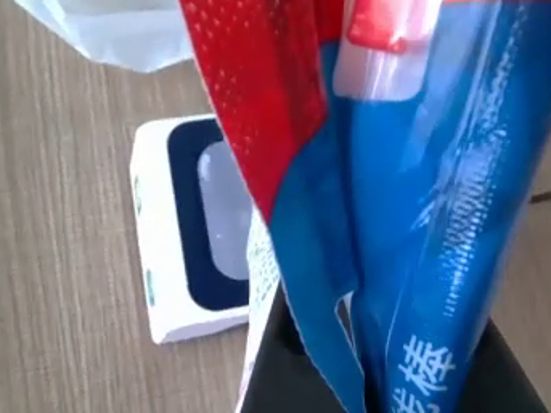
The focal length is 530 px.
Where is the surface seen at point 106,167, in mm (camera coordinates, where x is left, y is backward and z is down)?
(87, -280, -20)

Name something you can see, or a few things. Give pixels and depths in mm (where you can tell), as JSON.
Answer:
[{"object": "scanner", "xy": [195, 235], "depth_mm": 220}, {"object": "pouch", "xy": [442, 147]}]

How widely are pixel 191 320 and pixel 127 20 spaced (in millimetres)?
147

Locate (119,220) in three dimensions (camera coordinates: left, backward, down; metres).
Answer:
(0.078, -0.272, 0.007)

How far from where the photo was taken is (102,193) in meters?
0.275

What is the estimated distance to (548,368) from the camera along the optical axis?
1.000ft

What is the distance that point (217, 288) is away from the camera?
21.4cm

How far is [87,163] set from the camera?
27.8 centimetres

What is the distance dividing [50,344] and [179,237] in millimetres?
86

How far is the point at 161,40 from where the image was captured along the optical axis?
0.270m

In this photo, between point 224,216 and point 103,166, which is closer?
point 224,216

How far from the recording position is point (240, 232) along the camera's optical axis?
0.736 feet

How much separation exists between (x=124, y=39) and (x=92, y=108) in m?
0.046

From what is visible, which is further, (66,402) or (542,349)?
(542,349)

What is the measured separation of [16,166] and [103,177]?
4.1 cm

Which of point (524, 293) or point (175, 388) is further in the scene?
point (524, 293)

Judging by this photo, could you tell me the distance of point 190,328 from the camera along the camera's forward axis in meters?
0.218

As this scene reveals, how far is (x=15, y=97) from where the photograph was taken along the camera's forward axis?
11.11 inches
